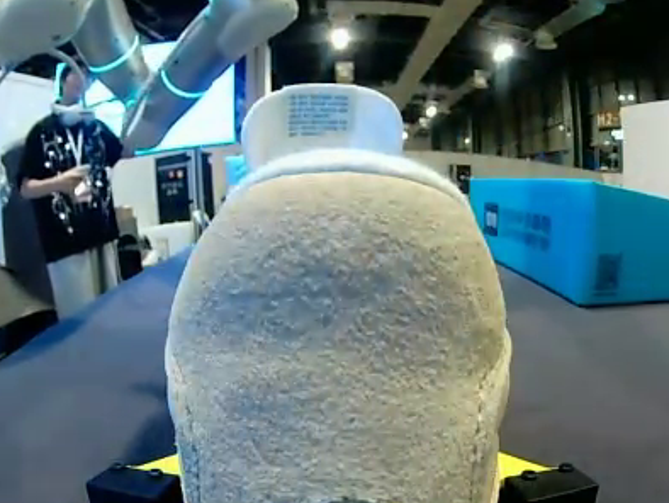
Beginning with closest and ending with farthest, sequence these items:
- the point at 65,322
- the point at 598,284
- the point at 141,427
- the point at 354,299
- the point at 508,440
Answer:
the point at 354,299 → the point at 508,440 → the point at 141,427 → the point at 598,284 → the point at 65,322

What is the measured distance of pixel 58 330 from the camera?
1.081 ft

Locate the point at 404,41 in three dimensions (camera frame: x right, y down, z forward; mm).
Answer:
(1222, -3920, 5680)

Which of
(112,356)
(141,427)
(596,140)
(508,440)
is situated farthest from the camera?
(596,140)

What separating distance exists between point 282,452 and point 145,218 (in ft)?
16.210

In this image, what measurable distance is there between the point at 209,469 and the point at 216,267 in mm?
36

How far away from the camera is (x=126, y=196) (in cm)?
407.5

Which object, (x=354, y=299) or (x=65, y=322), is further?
(x=65, y=322)

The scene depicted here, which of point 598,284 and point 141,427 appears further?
point 598,284

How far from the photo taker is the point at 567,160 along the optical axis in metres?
5.278

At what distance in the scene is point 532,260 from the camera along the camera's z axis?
438 mm

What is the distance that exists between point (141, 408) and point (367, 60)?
7.156 metres

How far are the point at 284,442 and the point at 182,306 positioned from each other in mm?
31

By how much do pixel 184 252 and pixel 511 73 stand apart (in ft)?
25.160

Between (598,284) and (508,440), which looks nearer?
(508,440)

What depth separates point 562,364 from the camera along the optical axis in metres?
0.215

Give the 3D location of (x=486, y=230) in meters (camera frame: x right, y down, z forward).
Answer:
(0.267, -0.045, 0.594)

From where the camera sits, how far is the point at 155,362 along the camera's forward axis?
25.0cm

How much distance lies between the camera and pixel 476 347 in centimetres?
5.8

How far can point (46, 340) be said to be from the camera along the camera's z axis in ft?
0.985

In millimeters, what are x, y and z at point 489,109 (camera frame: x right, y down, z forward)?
(3153, -3095, 6586)

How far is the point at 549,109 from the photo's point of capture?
17.901 ft

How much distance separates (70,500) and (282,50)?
715.0 cm
